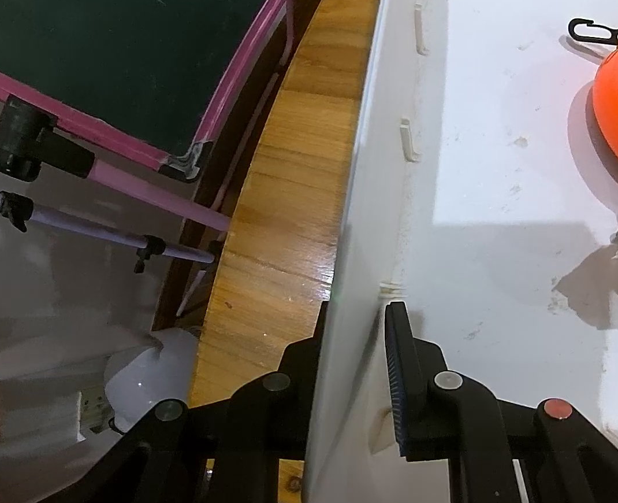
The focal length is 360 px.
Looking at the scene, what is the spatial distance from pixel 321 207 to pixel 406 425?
4.37 inches

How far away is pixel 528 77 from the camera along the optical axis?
0.452 ft

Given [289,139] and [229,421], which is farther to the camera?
[289,139]

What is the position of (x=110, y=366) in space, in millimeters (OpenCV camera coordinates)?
(-379, 218, 570)

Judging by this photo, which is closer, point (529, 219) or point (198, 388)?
point (529, 219)

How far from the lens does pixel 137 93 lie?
28.1 centimetres

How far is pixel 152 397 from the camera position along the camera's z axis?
557 mm

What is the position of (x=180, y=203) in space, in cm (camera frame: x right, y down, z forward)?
(-13.5, -4.8, 35.3)

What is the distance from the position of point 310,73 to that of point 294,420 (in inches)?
6.45

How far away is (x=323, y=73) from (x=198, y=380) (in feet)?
0.565

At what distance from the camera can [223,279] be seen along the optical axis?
17.2cm

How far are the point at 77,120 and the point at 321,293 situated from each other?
10.23 inches

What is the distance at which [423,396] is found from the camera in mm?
74

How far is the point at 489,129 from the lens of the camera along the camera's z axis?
14.2cm

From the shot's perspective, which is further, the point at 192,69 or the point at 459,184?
the point at 192,69

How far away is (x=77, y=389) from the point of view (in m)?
0.632

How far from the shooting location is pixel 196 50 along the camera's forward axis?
0.307 metres
